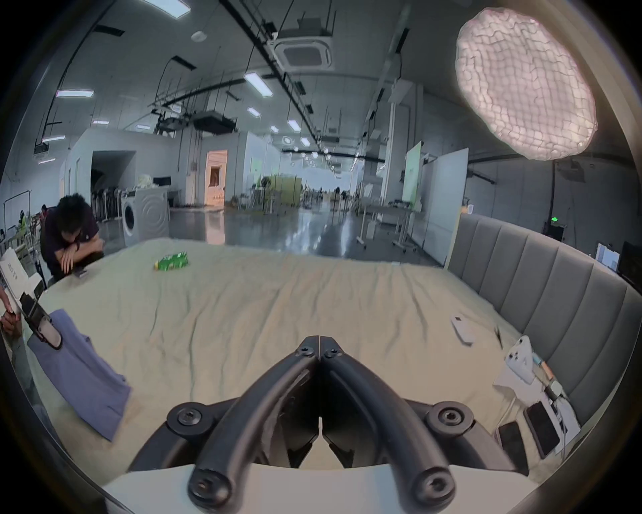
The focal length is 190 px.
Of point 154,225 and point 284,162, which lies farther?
point 284,162

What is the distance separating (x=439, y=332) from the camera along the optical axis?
0.465 meters

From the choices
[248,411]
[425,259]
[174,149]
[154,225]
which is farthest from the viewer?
[174,149]

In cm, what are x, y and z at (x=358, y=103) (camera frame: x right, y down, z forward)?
(139.8, -569.0, 547.3)

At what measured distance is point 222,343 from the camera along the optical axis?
366mm

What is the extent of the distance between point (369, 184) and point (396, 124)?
7.952 feet

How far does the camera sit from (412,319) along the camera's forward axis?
0.530 metres

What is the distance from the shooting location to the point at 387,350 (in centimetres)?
40.8

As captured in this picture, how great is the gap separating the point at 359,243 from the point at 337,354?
338.4 centimetres

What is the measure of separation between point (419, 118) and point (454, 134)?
2.167 metres

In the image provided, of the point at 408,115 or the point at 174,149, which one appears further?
the point at 174,149

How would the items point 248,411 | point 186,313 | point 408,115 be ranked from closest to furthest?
1. point 248,411
2. point 186,313
3. point 408,115

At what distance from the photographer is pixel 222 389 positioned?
261mm

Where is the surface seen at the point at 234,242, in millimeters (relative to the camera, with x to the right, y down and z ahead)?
(-1424, -241, 2896)

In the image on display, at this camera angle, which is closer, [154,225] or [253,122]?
[154,225]

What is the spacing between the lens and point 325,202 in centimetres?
669.6

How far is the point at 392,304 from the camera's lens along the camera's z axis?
1.988ft

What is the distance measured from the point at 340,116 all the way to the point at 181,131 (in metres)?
6.359

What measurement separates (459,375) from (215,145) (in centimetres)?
849.7

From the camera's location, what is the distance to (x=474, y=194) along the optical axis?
6.321 meters

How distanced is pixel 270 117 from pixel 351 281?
7.777 m

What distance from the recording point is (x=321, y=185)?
686.1 centimetres

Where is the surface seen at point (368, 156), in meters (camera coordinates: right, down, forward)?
(1.826, -3.843, 6.490)
